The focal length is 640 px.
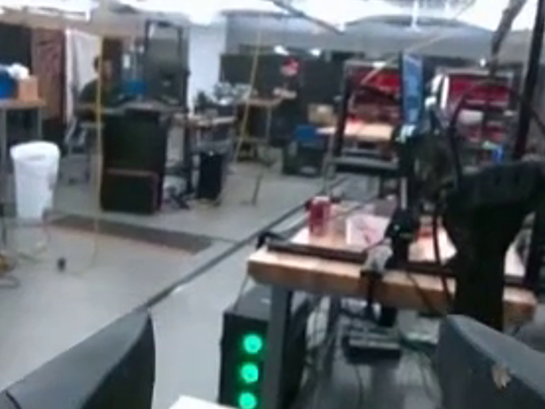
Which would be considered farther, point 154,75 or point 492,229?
point 154,75

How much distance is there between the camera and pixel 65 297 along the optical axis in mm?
3761

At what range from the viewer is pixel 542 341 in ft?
7.04

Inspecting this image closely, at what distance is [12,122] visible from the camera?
5.32 meters

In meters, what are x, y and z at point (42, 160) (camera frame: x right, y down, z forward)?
(-1.875, -0.358, 5.124)

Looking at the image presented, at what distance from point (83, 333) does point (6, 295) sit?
73.0 cm

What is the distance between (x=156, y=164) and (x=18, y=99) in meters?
1.27

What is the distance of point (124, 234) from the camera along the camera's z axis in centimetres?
523.5

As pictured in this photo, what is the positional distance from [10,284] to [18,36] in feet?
7.75

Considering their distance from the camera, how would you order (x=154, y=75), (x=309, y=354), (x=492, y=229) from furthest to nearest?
(x=154, y=75), (x=309, y=354), (x=492, y=229)

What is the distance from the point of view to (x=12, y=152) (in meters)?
5.14

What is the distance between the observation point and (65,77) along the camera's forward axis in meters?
5.58

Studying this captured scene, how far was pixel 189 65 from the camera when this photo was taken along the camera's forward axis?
18.639 feet

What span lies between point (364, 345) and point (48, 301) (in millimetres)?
1943

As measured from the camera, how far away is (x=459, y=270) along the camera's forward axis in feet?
2.20

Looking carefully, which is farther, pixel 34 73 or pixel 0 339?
pixel 34 73

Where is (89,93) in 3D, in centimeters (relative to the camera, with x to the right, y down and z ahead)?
(-162.7, -98.1, 563.6)

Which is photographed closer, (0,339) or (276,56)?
(0,339)

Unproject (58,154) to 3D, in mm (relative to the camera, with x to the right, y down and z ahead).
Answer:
(-1788, -415, 5253)

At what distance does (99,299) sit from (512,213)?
3.43 meters

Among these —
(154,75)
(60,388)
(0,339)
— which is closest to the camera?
(60,388)

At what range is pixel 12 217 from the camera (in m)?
5.25

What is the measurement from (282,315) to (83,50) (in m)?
4.31
